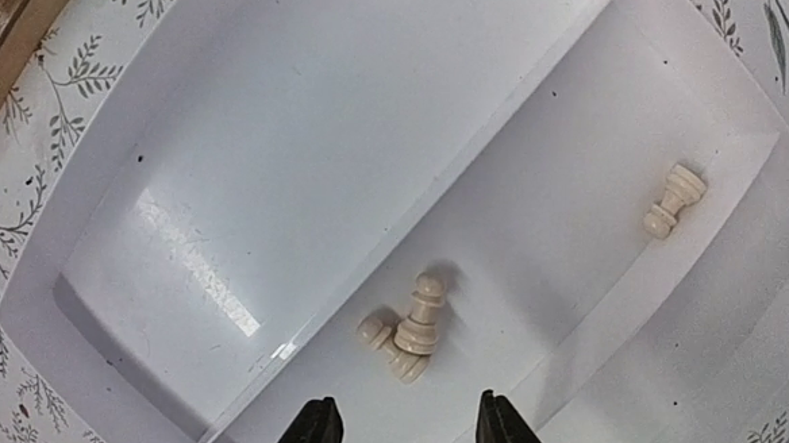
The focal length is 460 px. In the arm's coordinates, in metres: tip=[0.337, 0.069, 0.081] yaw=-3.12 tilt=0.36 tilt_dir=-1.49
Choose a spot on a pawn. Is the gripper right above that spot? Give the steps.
Pawn: at (684, 191)
Spot straight below the gripper: (407, 312)
Gap right in the image ≈ 0.104 m
Gap up in the image ≈ 0.042 m
Image right, in the arm's axes = (cos(yaw), sin(yaw)) = (cos(-3.12), sin(-3.12)) = (-1.000, -0.022)
Image up, in the arm's axes = (-sin(yaw), cos(yaw)) = (0.022, -1.000)
Move = gap right × image right + gap up × image up = 0.104 × (-1.000, -0.022) + 0.042 × (0.022, -1.000) = (-0.103, -0.044) m
New position = tip + move = (0.337, 0.069) + (-0.103, -0.044) = (0.234, 0.025) m
Distance to move = √((-0.103)² + (-0.044)²) = 0.112 m
Lined up (within 0.02 m)? 0.112 ≥ 0.02, so no
